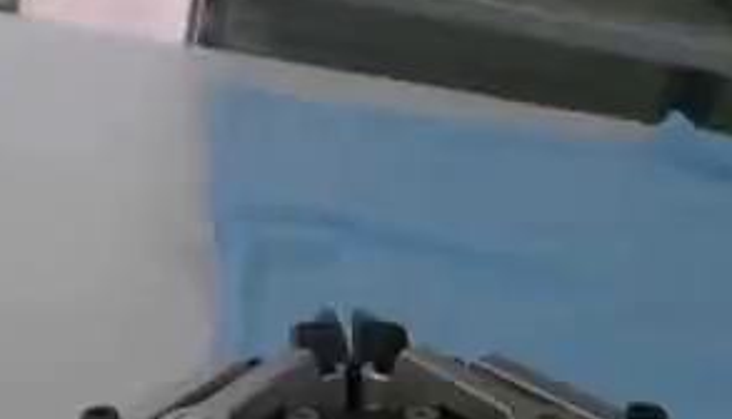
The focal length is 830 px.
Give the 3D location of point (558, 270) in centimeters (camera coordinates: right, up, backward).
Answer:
(8.9, -2.8, -39.9)

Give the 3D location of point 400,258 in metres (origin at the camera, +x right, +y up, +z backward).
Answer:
(0.014, -0.021, -0.374)

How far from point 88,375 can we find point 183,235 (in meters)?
0.09

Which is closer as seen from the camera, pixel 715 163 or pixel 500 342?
pixel 500 342

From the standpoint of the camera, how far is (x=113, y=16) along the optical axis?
159.1 cm

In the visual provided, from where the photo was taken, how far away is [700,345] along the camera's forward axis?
1.231 ft

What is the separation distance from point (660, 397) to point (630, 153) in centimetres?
25.4

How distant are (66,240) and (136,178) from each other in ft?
0.20

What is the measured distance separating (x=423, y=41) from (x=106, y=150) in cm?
114.0

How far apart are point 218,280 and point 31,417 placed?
0.10 meters

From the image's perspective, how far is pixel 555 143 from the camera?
21.28 inches

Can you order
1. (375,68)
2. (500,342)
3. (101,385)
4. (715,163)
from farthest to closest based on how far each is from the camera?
1. (375,68)
2. (715,163)
3. (500,342)
4. (101,385)

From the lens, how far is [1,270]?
0.971 ft

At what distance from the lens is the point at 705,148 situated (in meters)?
0.59

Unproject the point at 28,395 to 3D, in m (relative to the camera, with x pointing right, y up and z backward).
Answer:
(-0.104, -0.057, -0.252)

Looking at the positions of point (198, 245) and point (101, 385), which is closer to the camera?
point (101, 385)

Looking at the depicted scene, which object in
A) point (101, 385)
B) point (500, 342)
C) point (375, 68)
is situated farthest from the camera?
point (375, 68)

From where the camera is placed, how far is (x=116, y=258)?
32.1 centimetres

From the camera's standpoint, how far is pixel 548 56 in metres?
1.52

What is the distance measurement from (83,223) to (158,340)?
0.251ft

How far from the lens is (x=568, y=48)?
4.978 feet

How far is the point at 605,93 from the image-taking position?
157.6 cm
